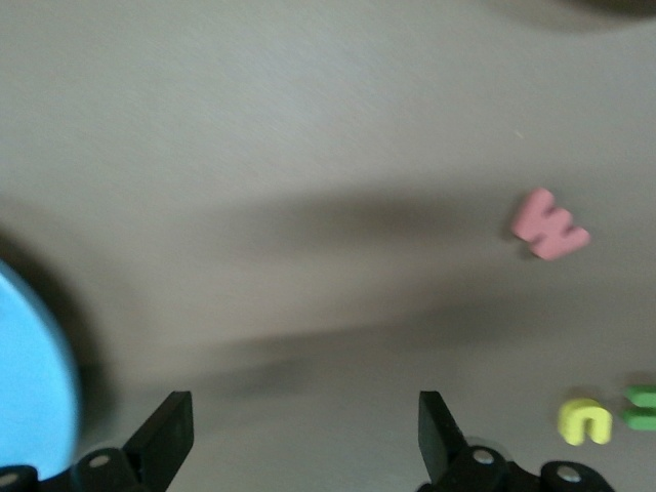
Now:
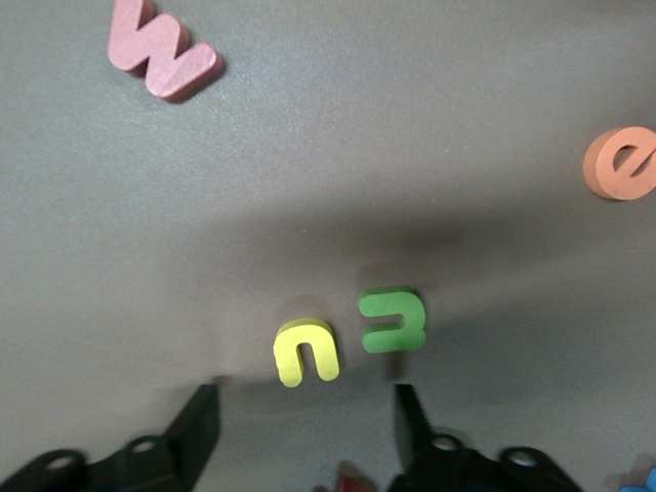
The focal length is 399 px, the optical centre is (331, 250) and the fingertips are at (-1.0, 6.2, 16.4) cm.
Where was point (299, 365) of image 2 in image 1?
[583, 431]
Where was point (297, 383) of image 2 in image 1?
[579, 444]
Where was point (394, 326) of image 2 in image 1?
[652, 413]
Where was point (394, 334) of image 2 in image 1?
[654, 420]
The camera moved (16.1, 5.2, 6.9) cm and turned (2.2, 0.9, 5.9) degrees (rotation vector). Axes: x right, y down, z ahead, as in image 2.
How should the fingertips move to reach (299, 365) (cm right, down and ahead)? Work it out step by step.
Same point in image 1: (583, 431)
Lens distortion: small
With the camera's turn undone = (583, 431) rotated by (-2.2, -0.9, -5.9) degrees = (597, 421)
Shift in x = 597 - 299 = 298 px
Pixels from centre = 597 - 331 = 266 px
Depth = (focal length × move right - pixels from centre × move ahead) / shift = (399 × 16.1 - 266 × 6.9) / 298 = (6423.9 - 1835.4) / 298 = 4588.5 / 298 = 15.4 cm
Right of the camera = (x - centre x) × depth / focal length = (299 - 331) × 15.4 / 399 = -1.2 cm
Down from the camera = (y - centre y) × depth / focal length = (365 - 250) × 15.4 / 399 = 4.4 cm
Offset = (right, down, depth) - fingertips = (-1.2, 4.4, 15.4) - (-1.0, 6.2, 16.4) = (-0.2, -1.8, -1.0) cm
Would closing now pinch that exact spot? no
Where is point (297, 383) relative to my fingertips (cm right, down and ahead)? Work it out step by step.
Same point in image 1: (579, 444)
Lens distortion: small
With the camera's turn undone = (579, 444) rotated by (-2.2, -0.9, -5.9) degrees = (594, 435)
Shift in x = 594 - 297 = 297 px
Pixels from centre = 594 - 331 = 263 px
Depth = (focal length × move right - pixels from centre × move ahead) / shift = (399 × 16.1 - 263 × 6.9) / 297 = (6423.9 - 1814.7) / 297 = 4609.2 / 297 = 15.5 cm
Right of the camera = (x - centre x) × depth / focal length = (297 - 331) × 15.5 / 399 = -1.3 cm
Down from the camera = (y - centre y) × depth / focal length = (383 - 250) × 15.5 / 399 = 5.2 cm
Offset = (right, down, depth) - fingertips = (-1.3, 5.2, 15.5) - (-1.0, 6.2, 16.4) = (-0.3, -1.0, -0.9) cm
Would closing now pinch that exact spot? maybe
